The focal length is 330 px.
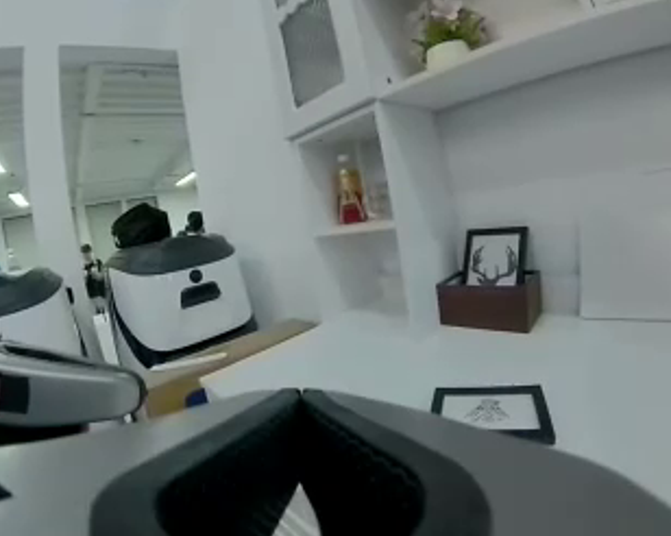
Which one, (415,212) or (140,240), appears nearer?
(415,212)

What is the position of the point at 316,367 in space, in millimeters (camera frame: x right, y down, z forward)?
(-35, 197, 645)

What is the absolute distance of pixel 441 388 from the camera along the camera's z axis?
0.48 meters

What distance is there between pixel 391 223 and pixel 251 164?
0.93 metres

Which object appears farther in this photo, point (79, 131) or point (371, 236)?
point (79, 131)

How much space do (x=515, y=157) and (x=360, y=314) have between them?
21.69 inches

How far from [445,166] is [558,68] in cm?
34.1

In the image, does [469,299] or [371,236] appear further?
[371,236]

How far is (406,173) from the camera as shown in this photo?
2.159 feet

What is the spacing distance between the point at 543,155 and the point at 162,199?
399.7 centimetres

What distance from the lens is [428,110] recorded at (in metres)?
0.74

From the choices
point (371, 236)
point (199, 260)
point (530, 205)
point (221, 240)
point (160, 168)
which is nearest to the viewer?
point (530, 205)

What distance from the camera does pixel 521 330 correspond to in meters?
0.61

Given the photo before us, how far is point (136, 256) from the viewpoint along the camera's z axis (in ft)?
3.72

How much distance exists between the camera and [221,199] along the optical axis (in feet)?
5.46

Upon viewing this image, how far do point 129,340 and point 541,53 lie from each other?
1.47 metres

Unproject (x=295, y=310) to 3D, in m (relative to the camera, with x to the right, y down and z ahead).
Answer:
(-0.164, 0.176, 1.349)

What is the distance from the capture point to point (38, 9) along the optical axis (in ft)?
3.74

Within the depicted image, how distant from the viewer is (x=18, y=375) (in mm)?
110

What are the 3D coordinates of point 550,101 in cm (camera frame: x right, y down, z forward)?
(45.9, -33.8, 58.1)

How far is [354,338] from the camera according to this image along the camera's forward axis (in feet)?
2.48

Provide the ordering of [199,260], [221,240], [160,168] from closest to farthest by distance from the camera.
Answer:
[199,260] → [221,240] → [160,168]

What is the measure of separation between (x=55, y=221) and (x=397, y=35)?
1.79m
